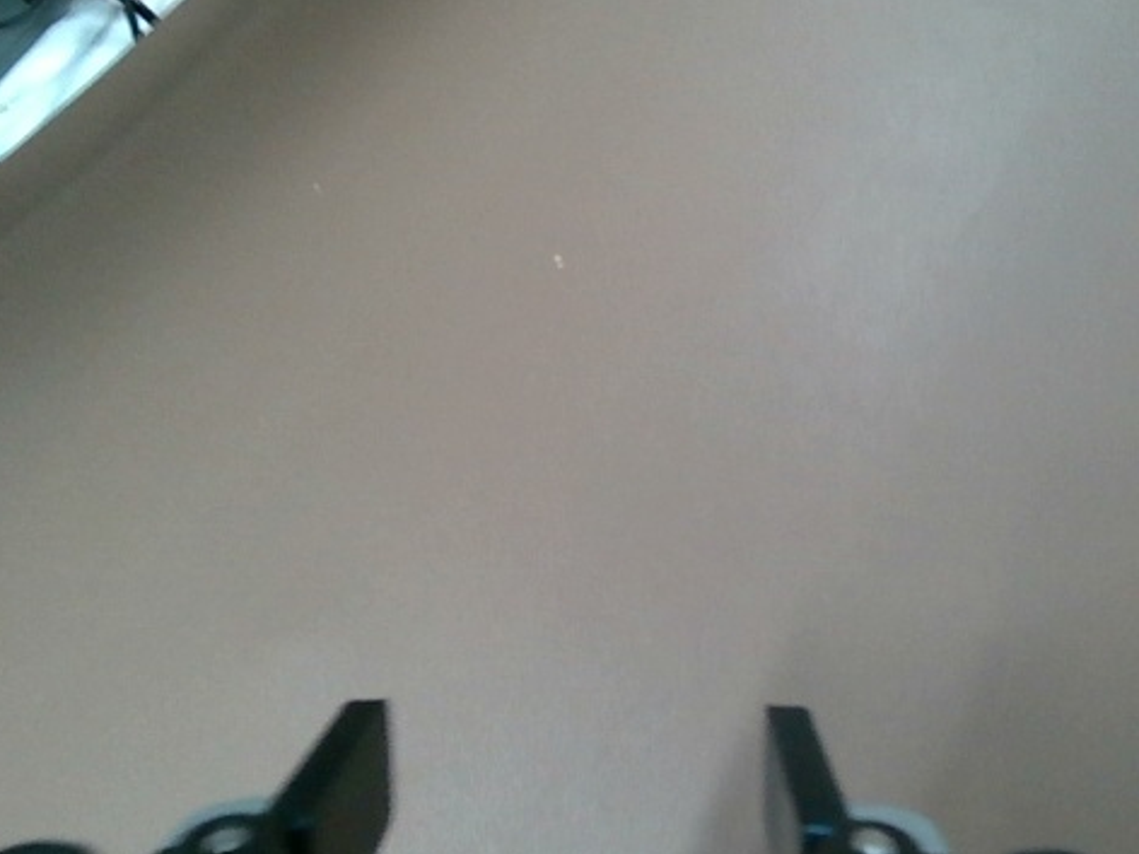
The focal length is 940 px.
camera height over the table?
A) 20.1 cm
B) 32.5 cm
B

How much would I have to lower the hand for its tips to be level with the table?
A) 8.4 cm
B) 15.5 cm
B

